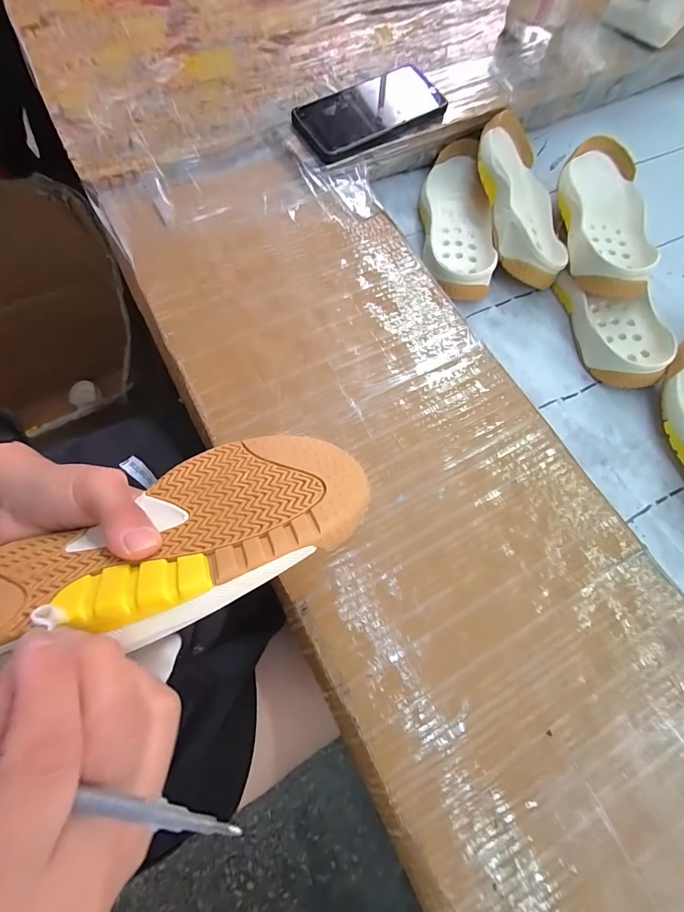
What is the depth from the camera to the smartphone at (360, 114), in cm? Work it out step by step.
Edge pixels: (304, 140), (437, 89)
Real size across the line of sight ≈ 16.1 cm
Size in pixels = √((437 - 304)² + (140 - 89)²) = 142 px
Focal length ≈ 380 px
Depth = focal length · real size / size in pixels = 380 · 16.1 / 142 = 43.1 cm
